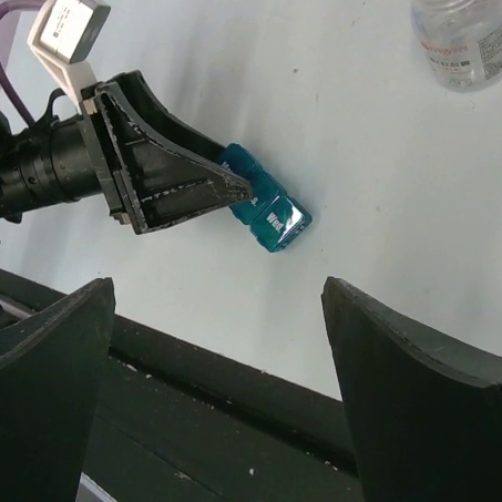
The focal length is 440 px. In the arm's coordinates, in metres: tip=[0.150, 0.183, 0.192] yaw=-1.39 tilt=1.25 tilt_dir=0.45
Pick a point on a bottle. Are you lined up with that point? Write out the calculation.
Bottle: pixel (463, 11)
Where the gripper would land, going straight down: (387, 319)
Error right in the image ~ 0.078 m
Error up in the image ~ 0.144 m
Image right, in the arm's axes = (cos(yaw), sin(yaw)) = (cos(-1.39), sin(-1.39)) = (0.180, -0.984)
Image up, in the arm's axes = (-sin(yaw), cos(yaw)) = (0.984, 0.180)
Move = error right * image right + error up * image up = 0.078 * (0.180, -0.984) + 0.144 * (0.984, 0.180) = (0.156, -0.051) m
New position = tip + move = (0.150, 0.183) + (0.156, -0.051) = (0.306, 0.132) m
Distance to move = sqrt(0.156**2 + (-0.051)**2) = 0.164 m
Lined up (within 0.02 m)? 0.164 >= 0.02, so no
